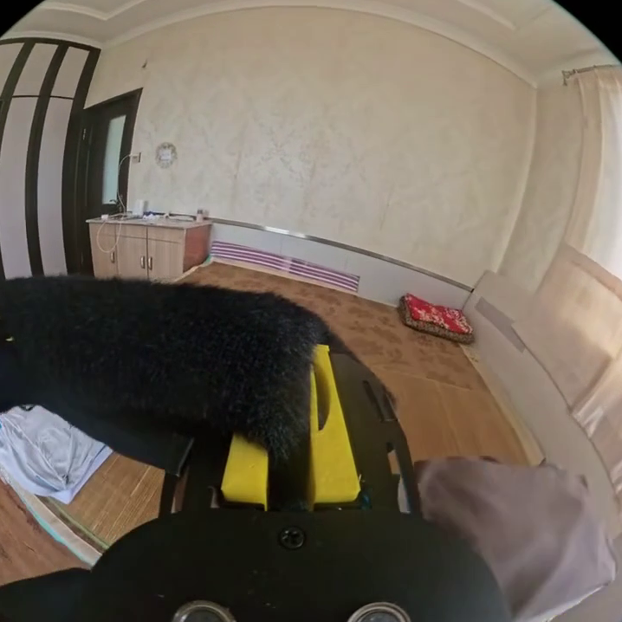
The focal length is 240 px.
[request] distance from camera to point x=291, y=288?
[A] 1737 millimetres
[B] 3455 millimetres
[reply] A
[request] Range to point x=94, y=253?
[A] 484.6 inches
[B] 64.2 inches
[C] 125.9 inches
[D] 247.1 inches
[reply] B
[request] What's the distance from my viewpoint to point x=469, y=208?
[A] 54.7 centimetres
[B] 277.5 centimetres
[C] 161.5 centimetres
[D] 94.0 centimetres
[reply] C
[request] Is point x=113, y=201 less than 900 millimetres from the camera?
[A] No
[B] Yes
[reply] A
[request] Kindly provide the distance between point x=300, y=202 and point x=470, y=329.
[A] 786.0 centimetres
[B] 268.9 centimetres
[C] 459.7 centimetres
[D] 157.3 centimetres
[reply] D
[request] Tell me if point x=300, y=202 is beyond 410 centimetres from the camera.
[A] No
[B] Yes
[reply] A
